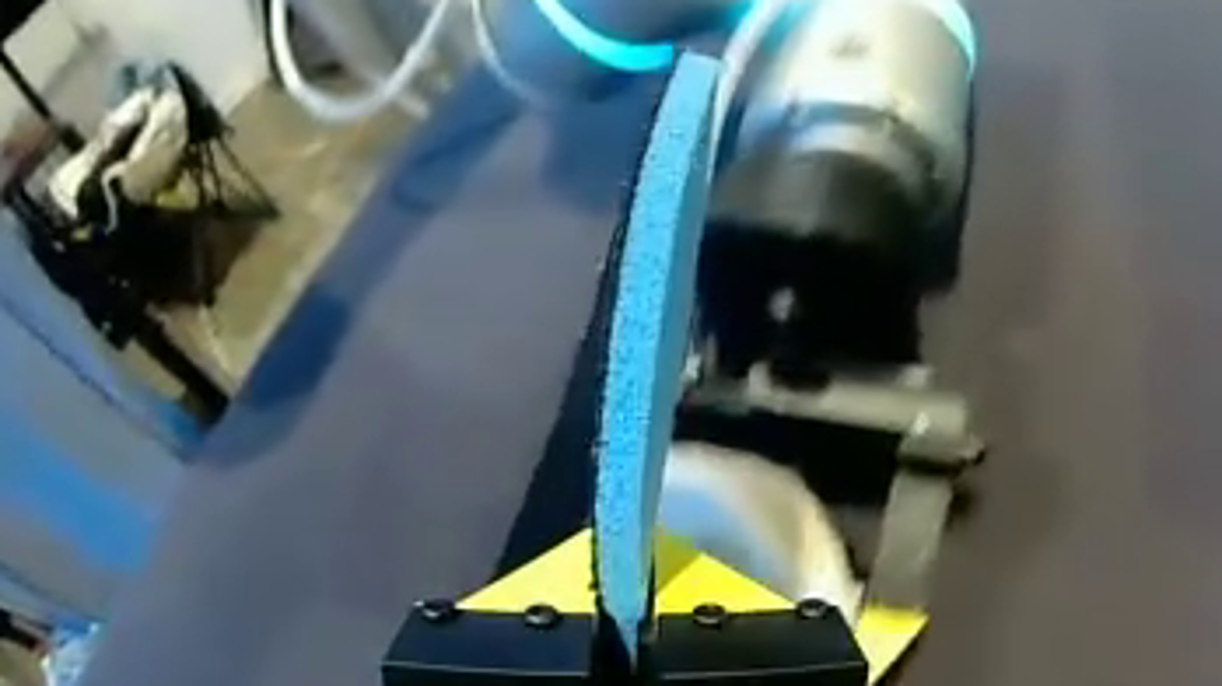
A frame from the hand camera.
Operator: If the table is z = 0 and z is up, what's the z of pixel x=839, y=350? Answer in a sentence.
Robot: Its height is 6.9 centimeters.
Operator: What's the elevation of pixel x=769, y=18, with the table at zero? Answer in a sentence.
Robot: It's 11.8 centimeters up.
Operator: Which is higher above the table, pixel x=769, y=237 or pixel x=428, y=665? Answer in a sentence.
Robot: It's pixel x=428, y=665.
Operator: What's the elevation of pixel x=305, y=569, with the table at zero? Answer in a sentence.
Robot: It's 0.0 centimeters up.
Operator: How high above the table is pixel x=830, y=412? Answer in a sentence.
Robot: It's 6.7 centimeters up.
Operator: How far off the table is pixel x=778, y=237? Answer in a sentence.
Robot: It's 12.9 centimeters up.
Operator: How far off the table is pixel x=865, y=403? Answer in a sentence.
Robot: Its height is 6.6 centimeters.
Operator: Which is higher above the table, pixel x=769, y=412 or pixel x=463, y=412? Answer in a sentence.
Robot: Pixel x=769, y=412 is higher.
